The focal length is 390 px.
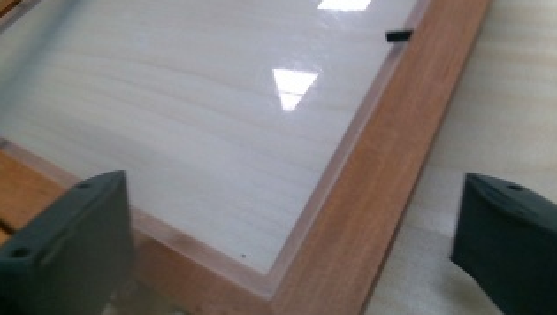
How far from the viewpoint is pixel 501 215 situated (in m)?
0.080

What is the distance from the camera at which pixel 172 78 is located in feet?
0.635

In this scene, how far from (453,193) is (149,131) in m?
0.133

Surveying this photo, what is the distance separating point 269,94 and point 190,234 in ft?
0.226

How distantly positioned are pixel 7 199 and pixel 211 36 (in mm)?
127

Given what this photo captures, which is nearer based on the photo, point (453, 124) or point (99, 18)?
point (453, 124)

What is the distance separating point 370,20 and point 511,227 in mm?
121

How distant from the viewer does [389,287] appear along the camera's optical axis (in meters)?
0.121

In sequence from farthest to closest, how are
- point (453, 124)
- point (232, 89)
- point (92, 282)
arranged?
point (232, 89)
point (453, 124)
point (92, 282)

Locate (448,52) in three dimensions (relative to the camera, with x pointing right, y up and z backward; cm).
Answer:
(5.3, 3.3, -12.3)

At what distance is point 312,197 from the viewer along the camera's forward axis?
0.462 ft

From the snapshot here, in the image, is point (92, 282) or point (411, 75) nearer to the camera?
point (92, 282)

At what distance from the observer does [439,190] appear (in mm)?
131

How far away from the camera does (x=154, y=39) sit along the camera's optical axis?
0.695ft

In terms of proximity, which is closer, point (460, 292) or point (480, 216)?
point (480, 216)

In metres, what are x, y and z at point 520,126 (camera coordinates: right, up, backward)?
(0.081, 0.010, -0.133)

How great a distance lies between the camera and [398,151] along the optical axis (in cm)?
9.9

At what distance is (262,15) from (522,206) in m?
0.153

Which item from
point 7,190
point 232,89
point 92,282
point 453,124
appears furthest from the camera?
point 232,89

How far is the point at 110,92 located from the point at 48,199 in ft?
0.375

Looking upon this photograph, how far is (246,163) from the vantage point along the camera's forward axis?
157 millimetres

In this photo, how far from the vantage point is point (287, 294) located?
0.084 metres

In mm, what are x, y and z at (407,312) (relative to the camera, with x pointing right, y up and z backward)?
(39, -47, -117)
